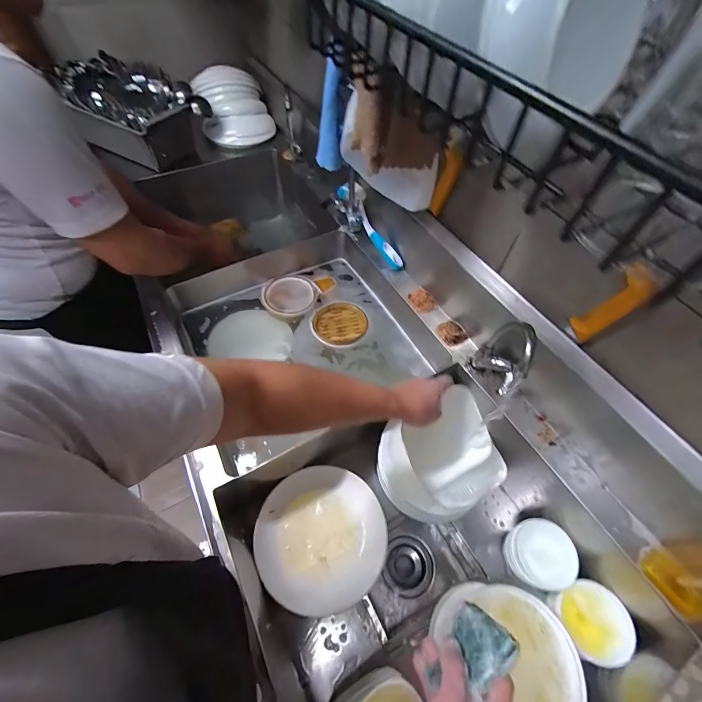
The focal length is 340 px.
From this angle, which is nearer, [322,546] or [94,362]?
[94,362]

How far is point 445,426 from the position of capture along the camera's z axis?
57.0cm

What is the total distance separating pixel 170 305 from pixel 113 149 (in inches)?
27.77

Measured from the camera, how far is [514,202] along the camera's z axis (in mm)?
570

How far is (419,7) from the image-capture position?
19.3 cm

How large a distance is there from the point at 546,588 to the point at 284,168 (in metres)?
1.35

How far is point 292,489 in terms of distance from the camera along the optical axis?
0.71 m

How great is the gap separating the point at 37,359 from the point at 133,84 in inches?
54.65

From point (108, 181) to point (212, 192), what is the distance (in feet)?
2.57

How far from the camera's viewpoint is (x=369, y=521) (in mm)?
687

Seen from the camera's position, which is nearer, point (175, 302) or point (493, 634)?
point (493, 634)

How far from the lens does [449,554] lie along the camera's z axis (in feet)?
2.60

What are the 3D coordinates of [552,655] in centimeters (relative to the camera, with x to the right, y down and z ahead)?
(29.6, 44.7, 49.1)

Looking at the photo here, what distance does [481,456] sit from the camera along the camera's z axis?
59.7 centimetres

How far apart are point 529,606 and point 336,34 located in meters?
0.79

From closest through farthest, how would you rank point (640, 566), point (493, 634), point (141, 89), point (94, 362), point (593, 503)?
point (94, 362)
point (493, 634)
point (640, 566)
point (593, 503)
point (141, 89)

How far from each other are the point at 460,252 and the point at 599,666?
770 millimetres

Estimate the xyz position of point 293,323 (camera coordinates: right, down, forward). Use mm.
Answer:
(-157, -76, 916)

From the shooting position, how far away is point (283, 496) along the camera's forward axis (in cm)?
70.1

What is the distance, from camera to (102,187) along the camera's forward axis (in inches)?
22.17

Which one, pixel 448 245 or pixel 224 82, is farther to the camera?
pixel 224 82

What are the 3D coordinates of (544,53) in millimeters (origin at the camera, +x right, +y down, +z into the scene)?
(95, -146, 164)

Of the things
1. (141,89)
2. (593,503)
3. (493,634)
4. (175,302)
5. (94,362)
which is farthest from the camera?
(141,89)
